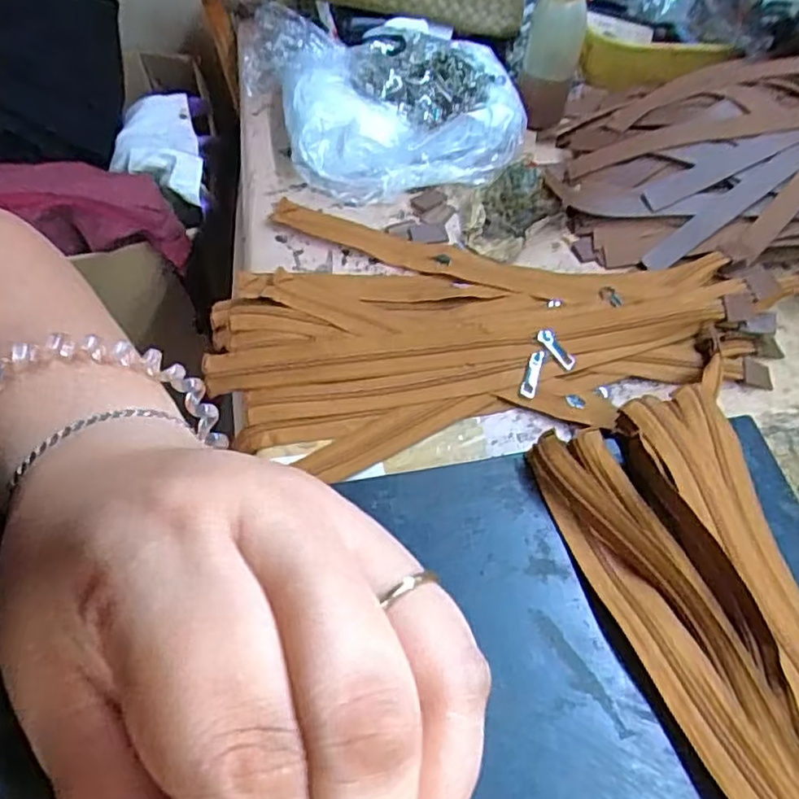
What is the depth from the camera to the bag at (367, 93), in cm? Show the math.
Opposite edges: (244, 85), (524, 142)
Real size across the line of sight ≈ 25.5 cm
Size in the image = √((524 - 244)² + (142 - 85)²) = 286 px
Focal length ≈ 650 px
Distance = focal length · real size / size in the image = 650 · 25.5 / 286 = 58.0 cm
